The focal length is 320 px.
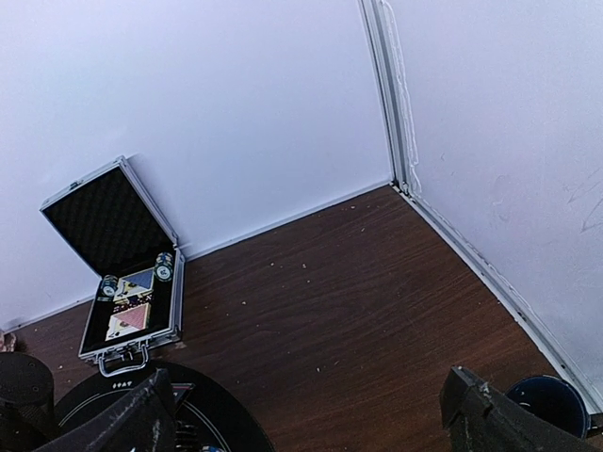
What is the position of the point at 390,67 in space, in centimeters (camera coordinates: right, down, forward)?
(14.8, -27.4, 50.3)

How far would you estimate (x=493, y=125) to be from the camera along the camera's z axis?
0.34 meters

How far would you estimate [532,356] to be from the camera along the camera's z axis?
0.925 feet

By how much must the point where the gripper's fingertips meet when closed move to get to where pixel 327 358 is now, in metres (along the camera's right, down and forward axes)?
(0.025, 0.113, 0.280)

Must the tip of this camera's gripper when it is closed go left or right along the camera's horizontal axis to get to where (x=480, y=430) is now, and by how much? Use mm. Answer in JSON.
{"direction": "right", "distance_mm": 48}

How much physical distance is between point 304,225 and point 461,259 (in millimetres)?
289

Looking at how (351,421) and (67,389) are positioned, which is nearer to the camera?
(351,421)

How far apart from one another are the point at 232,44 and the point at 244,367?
1.576 feet

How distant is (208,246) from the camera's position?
625 millimetres

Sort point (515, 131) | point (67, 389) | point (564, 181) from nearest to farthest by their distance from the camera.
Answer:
1. point (564, 181)
2. point (515, 131)
3. point (67, 389)

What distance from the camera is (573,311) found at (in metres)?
0.29

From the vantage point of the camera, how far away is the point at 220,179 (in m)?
0.56

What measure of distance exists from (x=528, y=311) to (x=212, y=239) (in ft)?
1.89

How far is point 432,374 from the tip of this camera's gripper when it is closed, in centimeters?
28.8

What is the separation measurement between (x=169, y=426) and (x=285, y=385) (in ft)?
0.99

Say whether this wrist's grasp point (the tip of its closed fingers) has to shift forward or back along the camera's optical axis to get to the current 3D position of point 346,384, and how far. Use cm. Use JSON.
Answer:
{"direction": "forward", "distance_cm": 24.4}

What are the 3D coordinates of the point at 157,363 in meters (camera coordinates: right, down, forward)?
(-0.225, 0.213, 0.417)

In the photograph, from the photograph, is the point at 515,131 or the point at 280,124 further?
the point at 280,124

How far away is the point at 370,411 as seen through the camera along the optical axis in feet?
0.99

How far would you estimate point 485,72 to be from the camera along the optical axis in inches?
12.19

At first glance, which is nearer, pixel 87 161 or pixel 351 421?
pixel 351 421

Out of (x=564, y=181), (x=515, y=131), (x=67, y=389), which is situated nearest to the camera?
(x=564, y=181)

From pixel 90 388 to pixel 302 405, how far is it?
0.37 metres

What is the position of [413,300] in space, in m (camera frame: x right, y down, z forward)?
(0.143, 0.104, 0.402)

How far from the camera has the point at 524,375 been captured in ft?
0.89

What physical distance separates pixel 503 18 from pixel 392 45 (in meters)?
0.26

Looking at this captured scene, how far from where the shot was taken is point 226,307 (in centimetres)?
48.4
